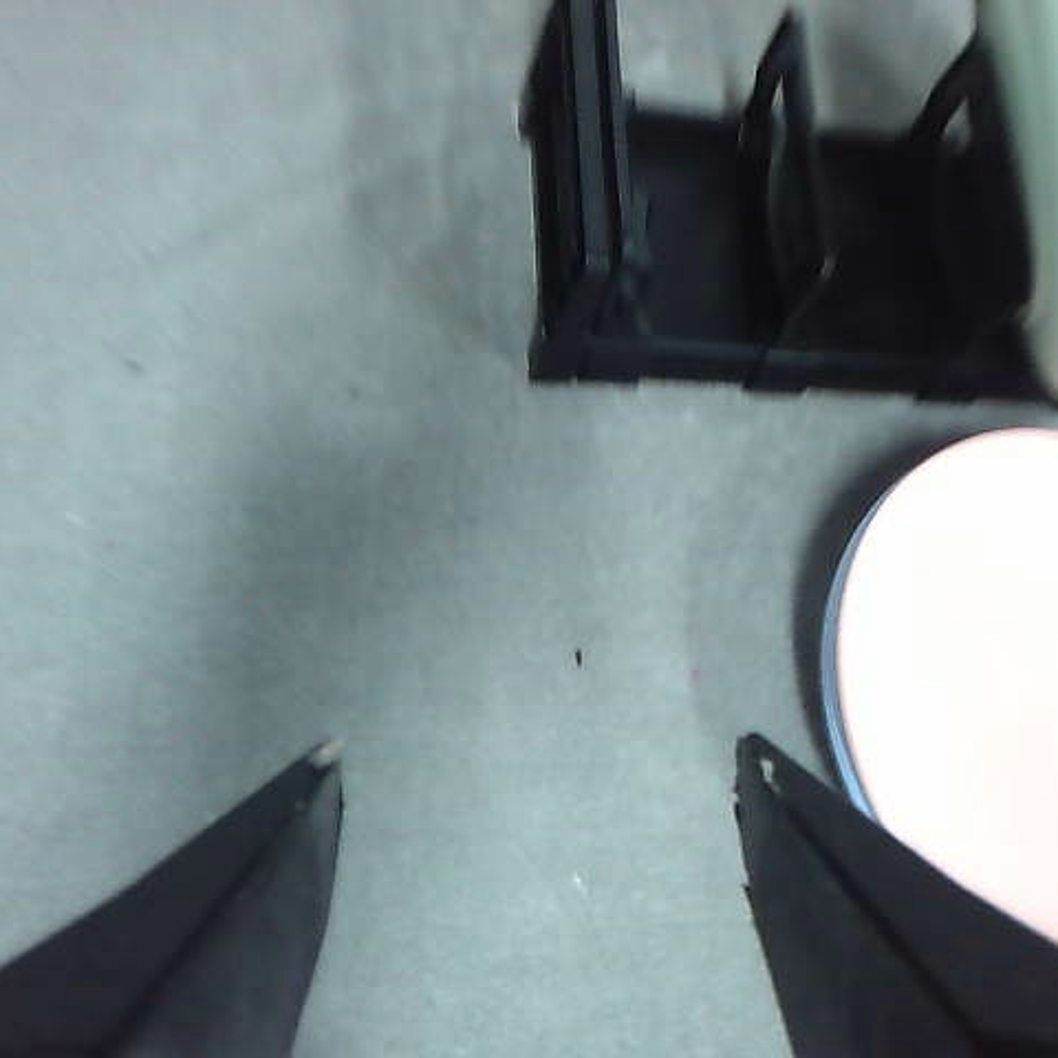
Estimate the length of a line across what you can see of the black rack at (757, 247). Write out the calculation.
Actual size ≈ 17.3 cm
Edge pixels: (533, 188), (1022, 212)
Size in the image = √((1022 − 533)² + (212 − 188)²) = 490 px
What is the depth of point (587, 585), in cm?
35.4
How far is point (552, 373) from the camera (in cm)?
36.7
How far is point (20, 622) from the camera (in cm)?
31.0
